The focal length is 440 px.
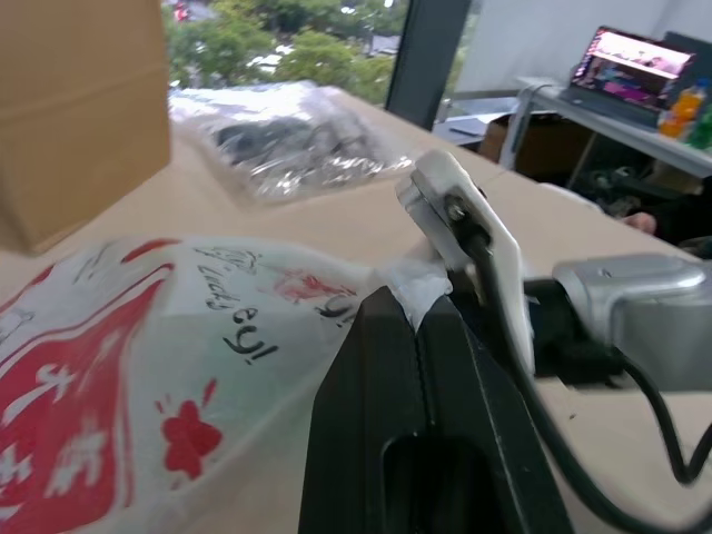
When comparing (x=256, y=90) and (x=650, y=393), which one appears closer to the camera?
(x=650, y=393)

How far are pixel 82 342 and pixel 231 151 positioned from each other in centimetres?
33.3

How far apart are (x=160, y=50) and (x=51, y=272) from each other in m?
0.281

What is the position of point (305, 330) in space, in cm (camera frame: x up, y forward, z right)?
(-1.7, 11.8, -1.4)

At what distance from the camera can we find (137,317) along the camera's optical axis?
137 millimetres

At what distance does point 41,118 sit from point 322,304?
0.289 meters

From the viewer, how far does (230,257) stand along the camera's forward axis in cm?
15.1

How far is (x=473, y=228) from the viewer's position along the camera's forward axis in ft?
0.386

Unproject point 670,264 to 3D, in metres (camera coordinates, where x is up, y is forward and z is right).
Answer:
(0.002, 0.198, 0.144)

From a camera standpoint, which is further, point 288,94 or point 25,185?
point 288,94

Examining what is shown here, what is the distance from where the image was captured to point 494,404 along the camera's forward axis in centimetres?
6.2

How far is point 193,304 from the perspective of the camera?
12.9cm

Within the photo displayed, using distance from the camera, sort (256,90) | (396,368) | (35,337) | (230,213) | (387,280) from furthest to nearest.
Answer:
(256,90)
(230,213)
(35,337)
(387,280)
(396,368)

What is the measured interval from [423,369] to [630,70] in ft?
4.925

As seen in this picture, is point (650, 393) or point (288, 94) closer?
point (650, 393)

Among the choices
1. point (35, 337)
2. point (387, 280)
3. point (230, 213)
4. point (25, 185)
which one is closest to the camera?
point (387, 280)

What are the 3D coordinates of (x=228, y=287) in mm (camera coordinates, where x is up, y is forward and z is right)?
(-6, 135, -39)

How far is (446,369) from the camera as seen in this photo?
0.214ft

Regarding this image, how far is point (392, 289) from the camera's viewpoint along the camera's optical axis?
0.087 m

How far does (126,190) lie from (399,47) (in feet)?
2.926

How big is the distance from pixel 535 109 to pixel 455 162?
136.4cm

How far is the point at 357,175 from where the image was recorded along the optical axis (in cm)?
50.2

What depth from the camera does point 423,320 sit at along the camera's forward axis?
0.075 m
